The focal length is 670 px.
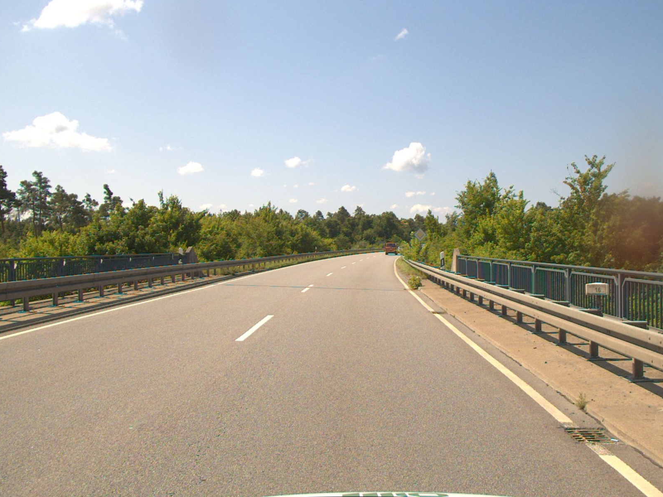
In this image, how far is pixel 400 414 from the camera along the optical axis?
6094 millimetres

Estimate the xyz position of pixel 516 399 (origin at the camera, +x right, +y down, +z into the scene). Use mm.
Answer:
(1896, 1469, 6788)

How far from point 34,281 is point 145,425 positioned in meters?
11.6

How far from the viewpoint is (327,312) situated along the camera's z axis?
15.7 metres

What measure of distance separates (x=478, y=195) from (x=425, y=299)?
2654 centimetres

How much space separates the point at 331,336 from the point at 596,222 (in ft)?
75.5

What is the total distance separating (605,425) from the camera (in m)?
5.75

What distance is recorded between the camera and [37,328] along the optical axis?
39.9ft

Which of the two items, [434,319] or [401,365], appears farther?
[434,319]

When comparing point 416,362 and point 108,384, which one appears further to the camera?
point 416,362

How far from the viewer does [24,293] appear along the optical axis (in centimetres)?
1305

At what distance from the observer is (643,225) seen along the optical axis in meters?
31.8

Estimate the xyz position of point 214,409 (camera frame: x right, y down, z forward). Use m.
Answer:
(-1.09, 1.44, 6.31)

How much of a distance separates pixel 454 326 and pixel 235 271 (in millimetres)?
22968

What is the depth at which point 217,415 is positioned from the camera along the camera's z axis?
6140mm

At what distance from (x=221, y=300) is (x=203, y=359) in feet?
32.6

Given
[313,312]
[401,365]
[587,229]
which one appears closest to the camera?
[401,365]

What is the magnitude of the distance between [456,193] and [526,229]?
9957 millimetres

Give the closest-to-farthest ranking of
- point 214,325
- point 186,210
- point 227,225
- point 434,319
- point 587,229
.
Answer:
point 214,325 < point 434,319 < point 587,229 < point 186,210 < point 227,225

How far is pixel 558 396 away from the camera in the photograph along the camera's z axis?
6872mm

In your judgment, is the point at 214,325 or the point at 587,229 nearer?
the point at 214,325

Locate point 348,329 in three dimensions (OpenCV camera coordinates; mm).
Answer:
(318, 1442, 12436)

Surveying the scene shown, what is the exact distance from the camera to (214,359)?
29.7 ft
